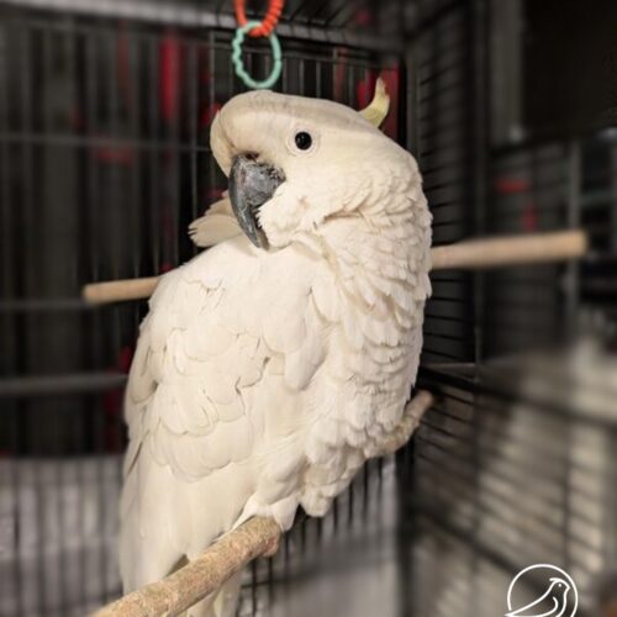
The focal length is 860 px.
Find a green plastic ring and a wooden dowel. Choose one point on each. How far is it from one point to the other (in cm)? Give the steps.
Green plastic ring: at (241, 63), depth ≈ 59.1 cm
Wooden dowel: at (438, 256), depth ≈ 65.0 cm
Gap in the image plane ≈ 19.3 cm
Depth gap = 65.0 - 59.1 = 5.9 cm
Distance = √(gap in the image plane² + depth gap²) = √(19.3² + 5.9²) = 20.2 cm
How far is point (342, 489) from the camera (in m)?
0.659
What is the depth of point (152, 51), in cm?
56.5
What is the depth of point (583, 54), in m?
0.692
